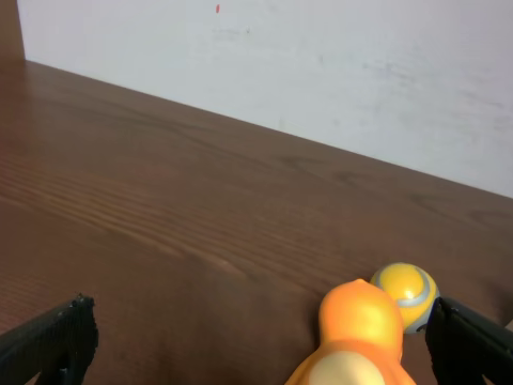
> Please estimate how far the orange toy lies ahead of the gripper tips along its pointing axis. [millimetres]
68mm
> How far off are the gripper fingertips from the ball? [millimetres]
226mm
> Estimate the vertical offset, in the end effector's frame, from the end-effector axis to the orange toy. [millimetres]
Down by 103mm
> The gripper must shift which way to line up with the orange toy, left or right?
Right
